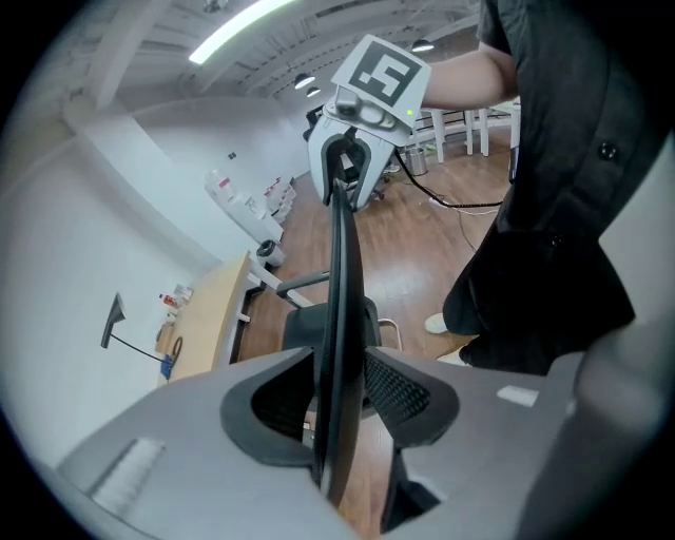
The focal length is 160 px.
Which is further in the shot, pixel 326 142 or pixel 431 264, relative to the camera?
pixel 431 264

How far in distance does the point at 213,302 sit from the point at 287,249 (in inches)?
60.35

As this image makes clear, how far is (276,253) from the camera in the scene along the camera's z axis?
196.0 centimetres

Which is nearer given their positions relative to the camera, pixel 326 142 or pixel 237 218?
pixel 326 142

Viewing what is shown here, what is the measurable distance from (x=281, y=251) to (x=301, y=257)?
336 millimetres

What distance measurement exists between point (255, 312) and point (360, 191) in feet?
6.496

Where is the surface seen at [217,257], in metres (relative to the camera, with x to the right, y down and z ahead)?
(-1.233, -0.098, 1.406)

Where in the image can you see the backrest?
(340, 306)

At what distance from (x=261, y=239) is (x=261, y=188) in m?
1.312

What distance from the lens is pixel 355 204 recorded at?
189 millimetres

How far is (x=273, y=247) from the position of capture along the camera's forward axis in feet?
6.197

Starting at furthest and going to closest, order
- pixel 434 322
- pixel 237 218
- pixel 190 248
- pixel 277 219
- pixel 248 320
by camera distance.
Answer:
pixel 277 219
pixel 237 218
pixel 248 320
pixel 190 248
pixel 434 322

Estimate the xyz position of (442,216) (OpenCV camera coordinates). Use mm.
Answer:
(995, -480, 1298)

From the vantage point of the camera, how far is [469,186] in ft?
4.366

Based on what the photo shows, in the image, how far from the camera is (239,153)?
92.05 inches

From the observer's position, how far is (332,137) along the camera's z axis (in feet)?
0.478

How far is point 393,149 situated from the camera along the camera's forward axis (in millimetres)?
147

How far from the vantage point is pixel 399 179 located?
1.936 m
